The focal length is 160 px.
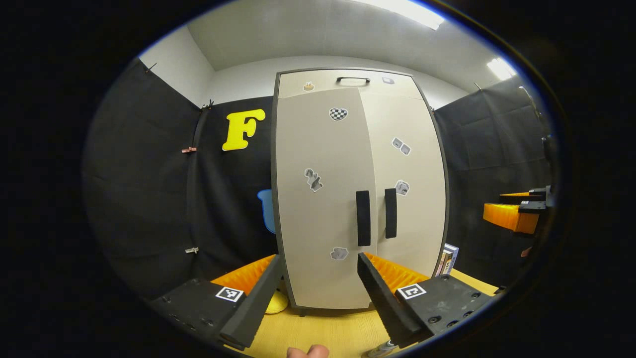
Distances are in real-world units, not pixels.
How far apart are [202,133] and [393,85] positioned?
3.773ft

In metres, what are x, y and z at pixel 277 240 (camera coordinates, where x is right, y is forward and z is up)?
(-0.112, 0.413, -0.194)

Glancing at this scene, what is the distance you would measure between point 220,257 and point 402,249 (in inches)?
40.11

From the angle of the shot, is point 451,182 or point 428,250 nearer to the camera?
point 428,250

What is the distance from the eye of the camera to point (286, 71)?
0.487 m

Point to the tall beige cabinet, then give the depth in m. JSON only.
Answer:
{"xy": [323, 199], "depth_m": 0.410}

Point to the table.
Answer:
[328,333]

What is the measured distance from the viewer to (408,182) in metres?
0.399

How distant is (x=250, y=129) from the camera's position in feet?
3.011

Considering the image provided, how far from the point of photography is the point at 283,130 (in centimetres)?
43.4

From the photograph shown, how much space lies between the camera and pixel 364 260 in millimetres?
123

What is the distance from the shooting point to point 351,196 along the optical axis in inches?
15.57

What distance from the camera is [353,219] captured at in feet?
1.285

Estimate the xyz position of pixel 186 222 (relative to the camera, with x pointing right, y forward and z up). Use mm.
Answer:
(-789, 684, -285)

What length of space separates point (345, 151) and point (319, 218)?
0.677 feet

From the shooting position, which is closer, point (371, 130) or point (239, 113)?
point (371, 130)

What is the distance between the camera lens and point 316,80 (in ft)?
1.535

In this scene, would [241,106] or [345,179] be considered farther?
[241,106]

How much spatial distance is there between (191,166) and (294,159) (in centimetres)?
82.1
